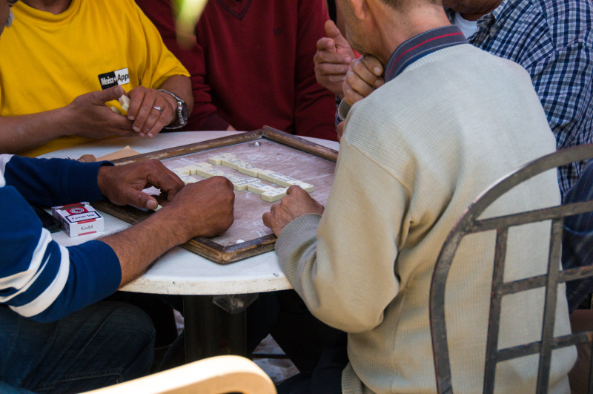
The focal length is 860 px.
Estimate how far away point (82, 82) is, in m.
1.827
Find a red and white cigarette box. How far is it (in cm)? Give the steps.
Position in the image: (78, 219)
Opposite edges: (51, 212), (102, 225)
Apparent size = √((102 − 51)² + (225 − 212)²) = 53 px
Actual size ≈ 7.8 cm
Depth = focal length × actual size ÷ apparent size = 860 × 7.8 ÷ 53 = 126.6 cm
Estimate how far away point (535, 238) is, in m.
1.068
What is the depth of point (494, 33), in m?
1.675
